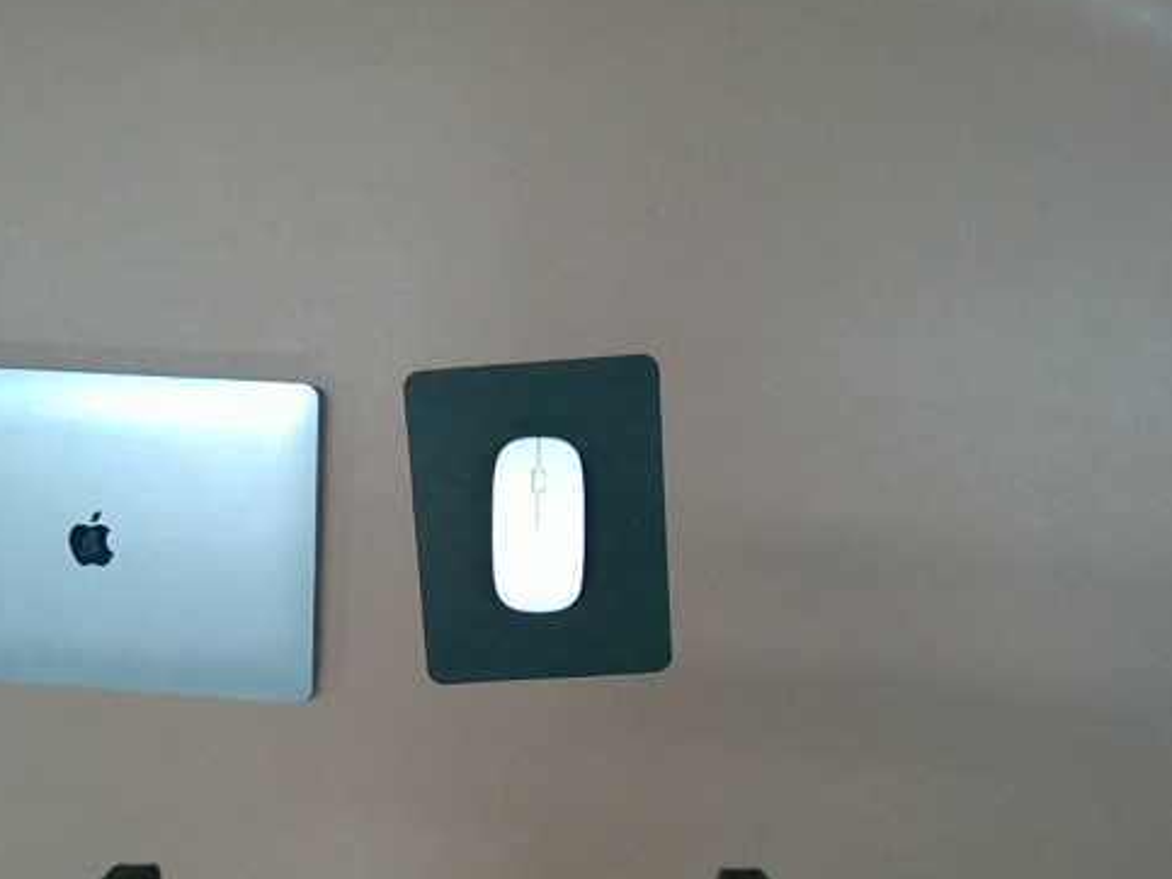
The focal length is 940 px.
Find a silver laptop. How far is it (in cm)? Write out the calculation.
Pixel: (83, 528)
Endpoints: (80, 685), (95, 375)
Size in the image = √((95 − 80)² + (685 − 375)²) = 310 px
True size ≈ 21.0 cm
Depth = focal length × true size ÷ size in the image = 940 × 21.0 ÷ 310 = 63.7 cm
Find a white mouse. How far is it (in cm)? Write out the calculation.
Pixel: (535, 496)
Endpoints: (538, 438), (538, 613)
Size in the image = 613 − 438 = 175 px
True size ≈ 11.2 cm
Depth = focal length × true size ÷ size in the image = 940 × 11.2 ÷ 175 = 60.2 cm
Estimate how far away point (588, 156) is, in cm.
58.3
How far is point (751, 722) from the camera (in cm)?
63.5
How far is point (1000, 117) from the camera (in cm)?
57.1
